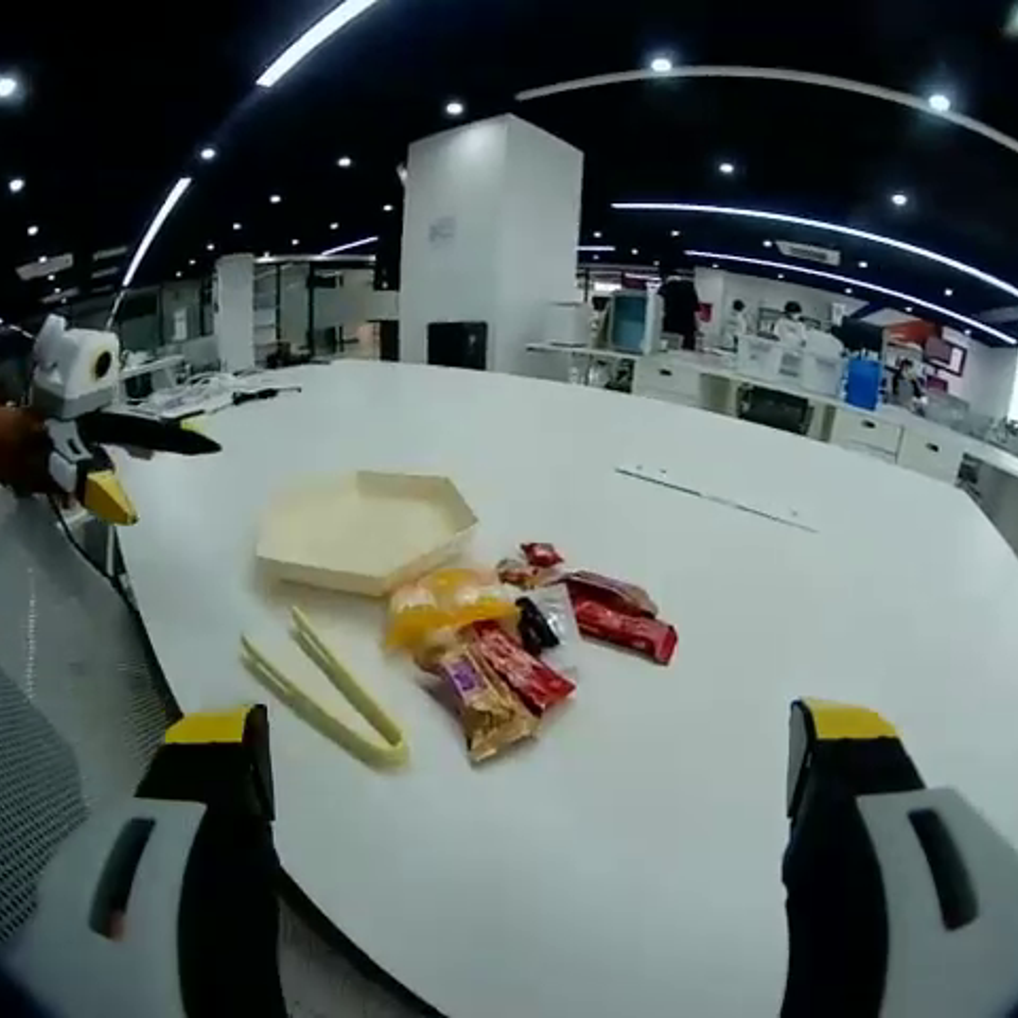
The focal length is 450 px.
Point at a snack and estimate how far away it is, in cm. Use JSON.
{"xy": [654, 637], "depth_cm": 29.4}
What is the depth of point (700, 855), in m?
0.157
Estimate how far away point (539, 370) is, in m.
3.303
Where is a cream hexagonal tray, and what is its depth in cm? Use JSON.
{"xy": [365, 531], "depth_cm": 41.8}
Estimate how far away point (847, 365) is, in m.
1.884
